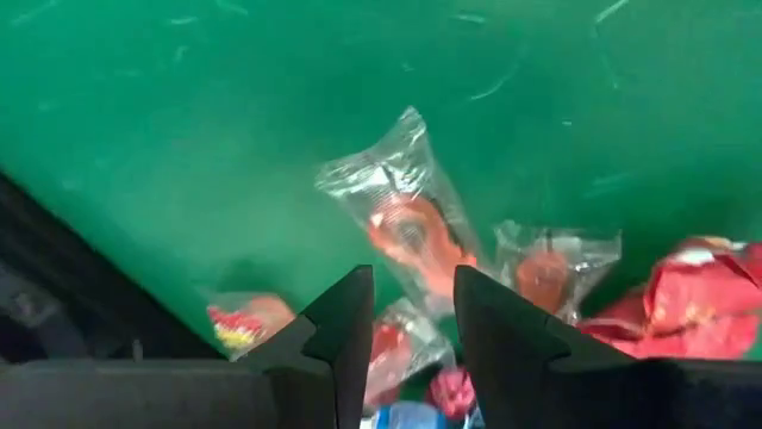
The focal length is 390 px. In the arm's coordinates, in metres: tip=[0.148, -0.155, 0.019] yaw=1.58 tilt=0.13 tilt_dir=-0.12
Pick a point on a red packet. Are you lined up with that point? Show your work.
Red packet: pixel (703, 297)
Spot straight below the gripper: (413, 231)
Gap right in the picture ≈ 0.093 m
Gap up in the picture ≈ -0.013 m
Picture right, in the arm's axes = (cos(yaw), sin(yaw)) = (cos(1.58), sin(1.58)) = (-0.009, 1.000)
Picture up, in the arm's axes = (-sin(yaw), cos(yaw)) = (-1.000, -0.009)
Move = gap right * picture right + gap up * picture up = 0.093 * (-0.009, 1.000) + (-0.013) * (-1.000, -0.009) = (0.012, 0.093) m
Goal = tip + move = (0.148, -0.155) + (0.012, 0.093) = (0.160, -0.062) m
Length of the move = sqrt(0.012^2 + 0.093^2) = 0.094 m
Lined up (within 0.02 m)? 0.094 >= 0.02, so no
